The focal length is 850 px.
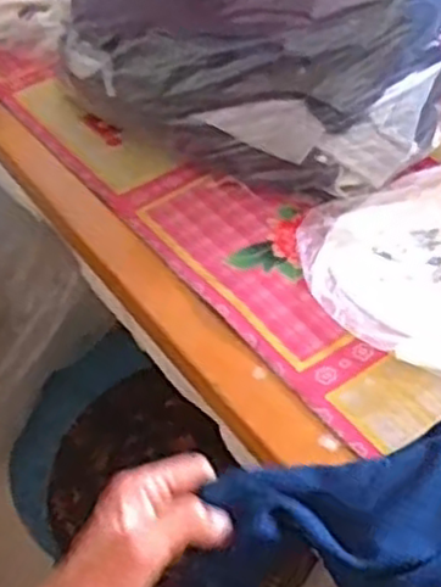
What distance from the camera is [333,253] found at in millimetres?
654

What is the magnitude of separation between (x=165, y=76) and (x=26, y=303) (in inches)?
30.79

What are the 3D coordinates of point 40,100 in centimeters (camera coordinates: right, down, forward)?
(-18.0, -19.5, 86.7)

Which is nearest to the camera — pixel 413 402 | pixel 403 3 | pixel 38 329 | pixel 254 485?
pixel 254 485

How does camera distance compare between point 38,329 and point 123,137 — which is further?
point 38,329

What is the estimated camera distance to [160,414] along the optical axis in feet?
4.069

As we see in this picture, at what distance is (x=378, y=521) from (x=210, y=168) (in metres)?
0.376

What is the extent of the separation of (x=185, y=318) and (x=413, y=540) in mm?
241

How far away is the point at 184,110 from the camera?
2.312 ft

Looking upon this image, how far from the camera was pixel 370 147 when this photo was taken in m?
0.677

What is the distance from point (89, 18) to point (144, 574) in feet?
1.517

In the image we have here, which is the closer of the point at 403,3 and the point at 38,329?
the point at 403,3

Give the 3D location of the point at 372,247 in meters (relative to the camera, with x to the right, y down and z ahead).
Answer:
(0.120, -0.036, 0.661)

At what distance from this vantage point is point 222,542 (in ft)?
1.577

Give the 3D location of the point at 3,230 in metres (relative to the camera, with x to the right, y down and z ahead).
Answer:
(-0.358, -0.104, 1.429)

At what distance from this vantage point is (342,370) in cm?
57.9

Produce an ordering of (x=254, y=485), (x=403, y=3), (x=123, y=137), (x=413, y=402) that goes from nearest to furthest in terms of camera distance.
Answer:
(x=254, y=485), (x=413, y=402), (x=403, y=3), (x=123, y=137)

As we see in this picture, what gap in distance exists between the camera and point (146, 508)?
483 mm

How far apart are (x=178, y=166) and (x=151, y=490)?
36.3 cm

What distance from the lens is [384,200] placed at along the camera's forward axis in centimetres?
69.7

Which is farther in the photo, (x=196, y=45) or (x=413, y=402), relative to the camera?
(x=196, y=45)

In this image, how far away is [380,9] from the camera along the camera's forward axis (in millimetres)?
646

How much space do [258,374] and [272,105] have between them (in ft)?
0.751
